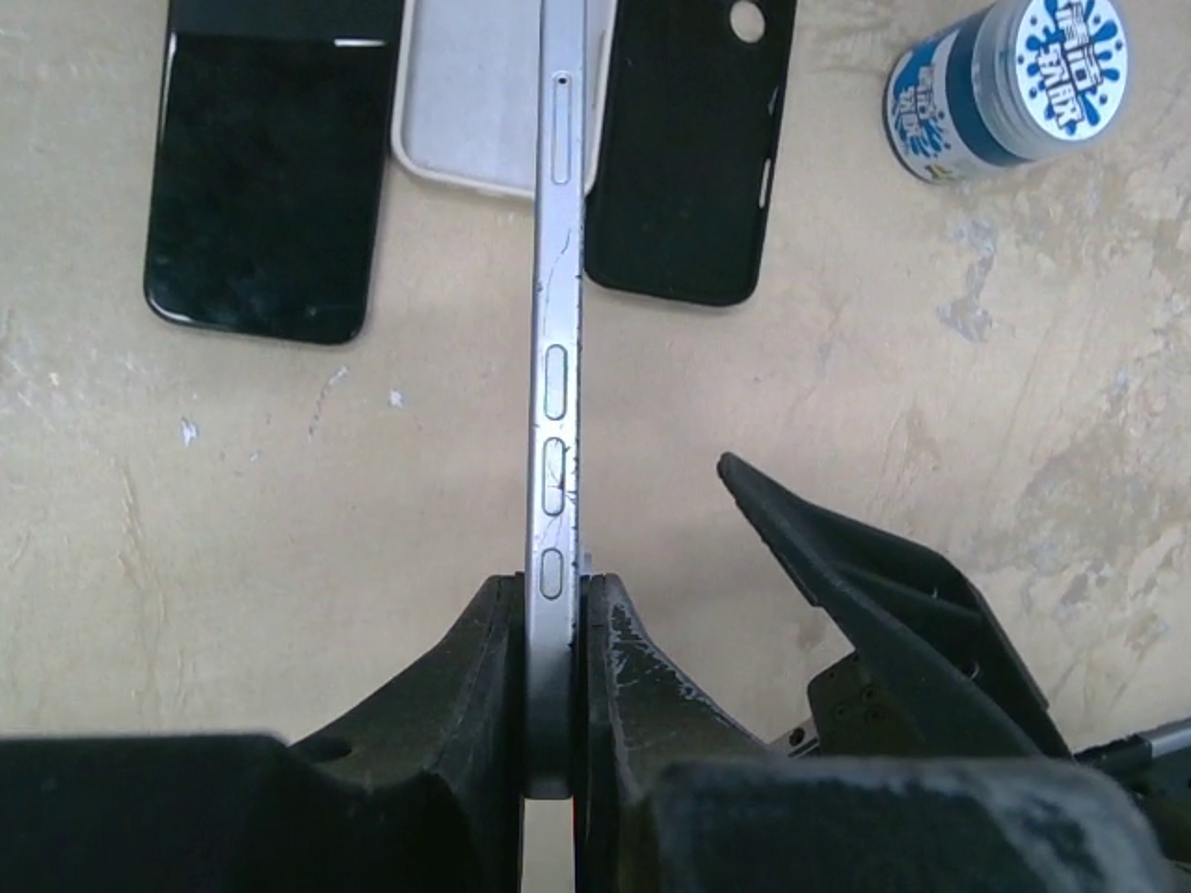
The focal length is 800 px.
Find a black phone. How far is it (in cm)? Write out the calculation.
Location: (268, 177)
Opposite edges: (155, 152), (382, 174)
Span in the image = sqrt((382 - 155)^2 + (174 - 152)^2) = 228 px
Actual span: about 7.1 cm
Depth = focal length * actual span / span in the image = 800 * 7.1 / 228 = 24.9 cm
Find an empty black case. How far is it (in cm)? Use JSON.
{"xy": [685, 157], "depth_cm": 32.0}
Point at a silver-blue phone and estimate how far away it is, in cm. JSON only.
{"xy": [557, 356], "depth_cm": 12.0}
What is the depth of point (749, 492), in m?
0.20
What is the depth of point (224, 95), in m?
0.26
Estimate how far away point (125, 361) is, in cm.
26.4
